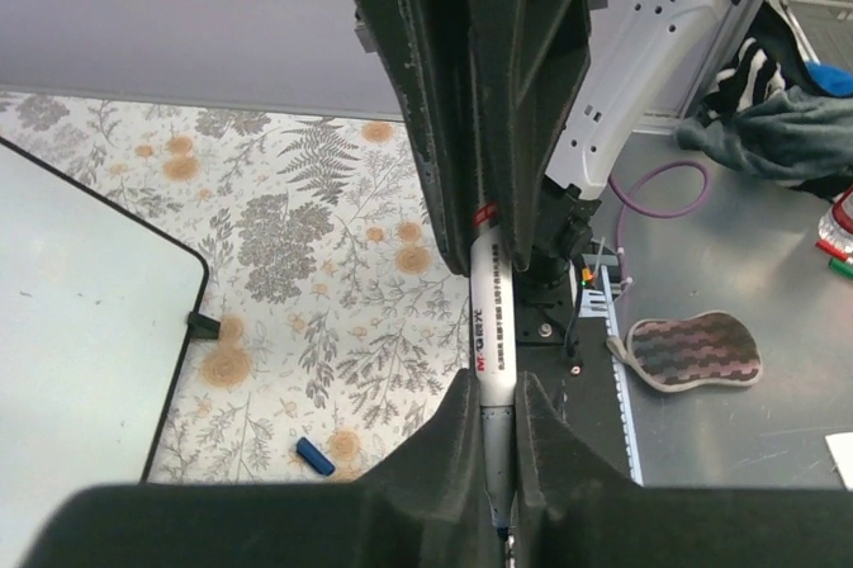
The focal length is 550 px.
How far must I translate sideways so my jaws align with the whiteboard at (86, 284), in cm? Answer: 34.2 to the left
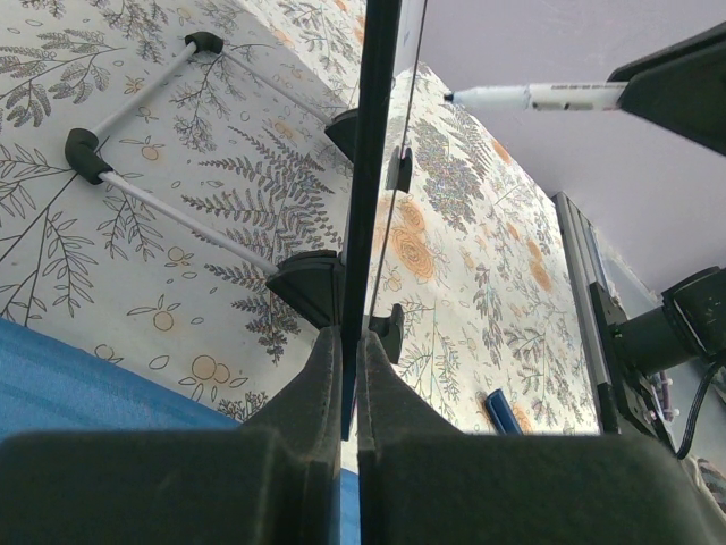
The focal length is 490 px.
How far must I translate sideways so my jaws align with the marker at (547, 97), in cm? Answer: 7.7 to the right
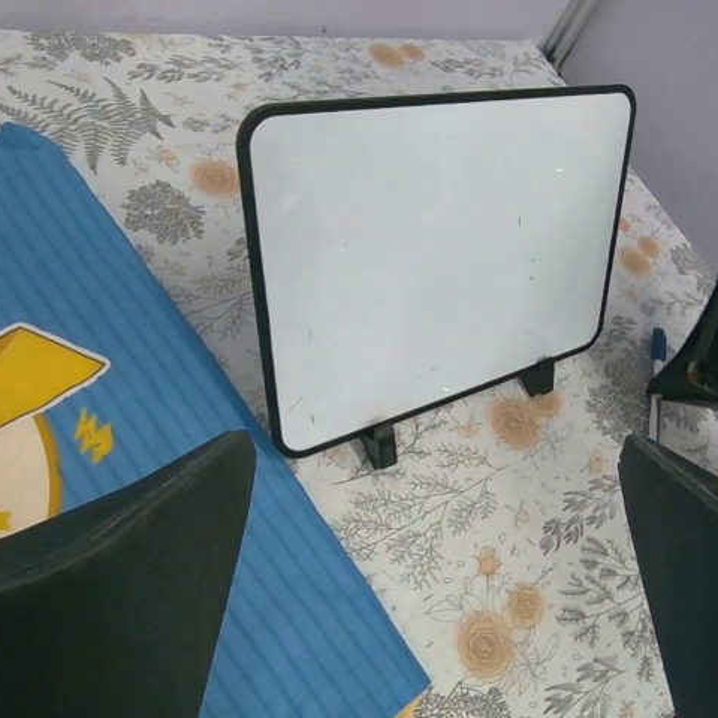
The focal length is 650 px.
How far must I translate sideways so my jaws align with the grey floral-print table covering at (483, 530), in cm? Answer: 2.7 to the right
